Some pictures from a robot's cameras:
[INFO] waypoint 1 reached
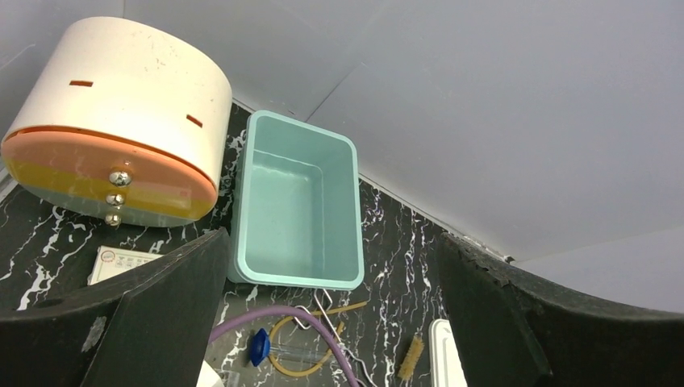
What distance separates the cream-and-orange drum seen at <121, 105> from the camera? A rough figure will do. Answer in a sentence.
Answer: In camera coordinates, the cream-and-orange drum seen at <121, 105> has a depth of 36 centimetres.
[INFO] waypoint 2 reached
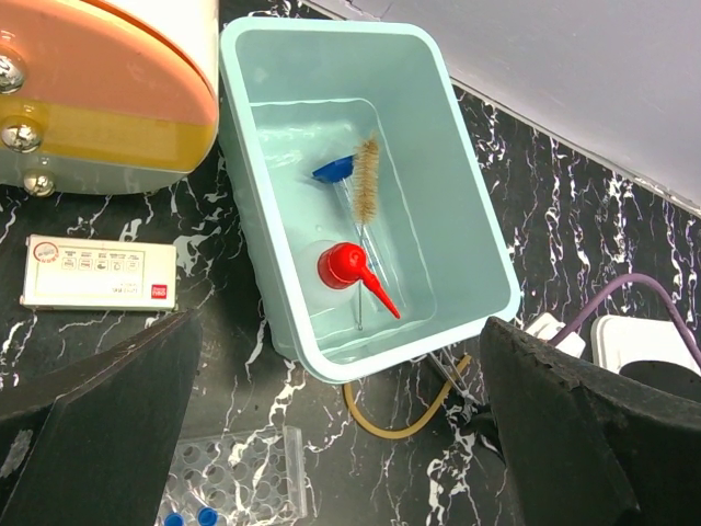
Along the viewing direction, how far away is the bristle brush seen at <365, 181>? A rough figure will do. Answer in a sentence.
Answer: In camera coordinates, the bristle brush seen at <365, 181> has a depth of 48 centimetres.
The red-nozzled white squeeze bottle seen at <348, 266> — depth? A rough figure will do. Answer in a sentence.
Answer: The red-nozzled white squeeze bottle seen at <348, 266> is at a depth of 35 centimetres.
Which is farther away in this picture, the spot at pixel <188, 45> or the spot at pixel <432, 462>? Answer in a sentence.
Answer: Looking at the spot at pixel <188, 45> and the spot at pixel <432, 462>, the one further back is the spot at pixel <432, 462>.
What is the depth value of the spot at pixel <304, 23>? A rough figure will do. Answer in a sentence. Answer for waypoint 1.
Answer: The spot at pixel <304, 23> lies at roughly 60 centimetres from the camera.
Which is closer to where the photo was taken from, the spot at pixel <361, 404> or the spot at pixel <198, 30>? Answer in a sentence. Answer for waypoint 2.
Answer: When the spot at pixel <361, 404> and the spot at pixel <198, 30> are compared by distance to the camera, the closer is the spot at pixel <198, 30>.
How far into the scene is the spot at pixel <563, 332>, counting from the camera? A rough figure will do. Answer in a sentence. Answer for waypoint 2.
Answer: The distance from the camera to the spot at pixel <563, 332> is 41 centimetres.
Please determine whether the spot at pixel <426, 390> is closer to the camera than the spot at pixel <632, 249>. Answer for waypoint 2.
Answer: yes
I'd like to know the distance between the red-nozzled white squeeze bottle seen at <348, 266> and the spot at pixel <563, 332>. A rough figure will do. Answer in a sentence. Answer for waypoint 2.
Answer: The red-nozzled white squeeze bottle seen at <348, 266> and the spot at pixel <563, 332> are 20 centimetres apart.
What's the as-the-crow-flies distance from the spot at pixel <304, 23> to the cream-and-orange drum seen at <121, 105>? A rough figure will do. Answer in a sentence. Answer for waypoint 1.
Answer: In the real scene, the spot at pixel <304, 23> and the cream-and-orange drum seen at <121, 105> are separated by 36 centimetres, point to point.
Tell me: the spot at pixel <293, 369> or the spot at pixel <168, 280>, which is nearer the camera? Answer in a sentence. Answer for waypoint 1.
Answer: Between the spot at pixel <168, 280> and the spot at pixel <293, 369>, the nearer to the camera turns out to be the spot at pixel <168, 280>.
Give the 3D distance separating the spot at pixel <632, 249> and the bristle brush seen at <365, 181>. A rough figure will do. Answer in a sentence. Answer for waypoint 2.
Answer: In the real scene, the spot at pixel <632, 249> and the bristle brush seen at <365, 181> are separated by 51 centimetres, point to point.
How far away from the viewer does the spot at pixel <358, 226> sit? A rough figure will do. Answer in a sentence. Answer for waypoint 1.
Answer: The camera sees the spot at pixel <358, 226> at a depth of 61 centimetres.
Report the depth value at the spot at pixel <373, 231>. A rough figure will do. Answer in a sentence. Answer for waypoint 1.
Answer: In camera coordinates, the spot at pixel <373, 231> has a depth of 82 centimetres.
